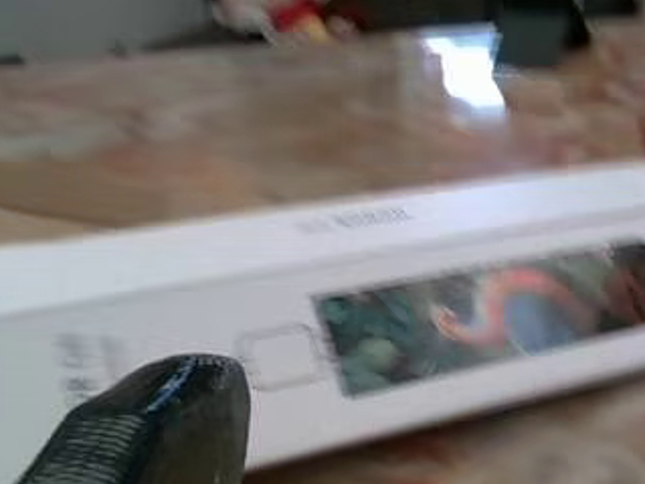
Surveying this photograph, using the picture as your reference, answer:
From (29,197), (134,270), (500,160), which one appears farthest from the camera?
(500,160)

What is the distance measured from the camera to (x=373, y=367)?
24.7 cm

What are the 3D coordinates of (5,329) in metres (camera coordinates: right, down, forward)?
(-0.087, 0.025, 0.240)

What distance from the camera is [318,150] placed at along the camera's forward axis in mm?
571

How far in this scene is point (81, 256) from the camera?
282 millimetres

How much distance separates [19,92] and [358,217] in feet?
2.202

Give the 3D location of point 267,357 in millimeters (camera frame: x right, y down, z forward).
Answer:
(-16, 34, 244)

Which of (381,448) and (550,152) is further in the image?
(550,152)

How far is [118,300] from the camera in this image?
0.253 m

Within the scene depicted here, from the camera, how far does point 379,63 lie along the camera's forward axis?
2.705 ft

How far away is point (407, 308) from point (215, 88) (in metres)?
0.571

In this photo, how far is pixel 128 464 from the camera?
70 mm

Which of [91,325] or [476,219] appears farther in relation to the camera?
[476,219]

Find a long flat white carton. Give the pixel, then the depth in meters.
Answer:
[399,314], 0.261 meters

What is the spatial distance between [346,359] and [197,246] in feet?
0.232

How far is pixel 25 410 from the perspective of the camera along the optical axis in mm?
222

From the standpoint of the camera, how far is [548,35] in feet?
2.420

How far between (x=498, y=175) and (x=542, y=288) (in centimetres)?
22.0
